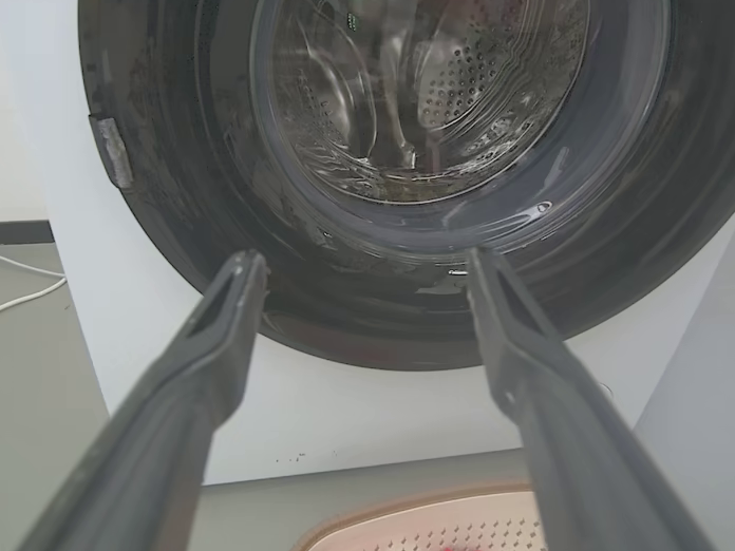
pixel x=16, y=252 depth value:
41.3 inches
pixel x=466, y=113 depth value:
17.9 inches
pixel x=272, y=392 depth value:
21.2 inches
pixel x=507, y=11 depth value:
15.7 inches
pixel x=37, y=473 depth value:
26.0 inches
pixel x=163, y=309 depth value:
18.0 inches
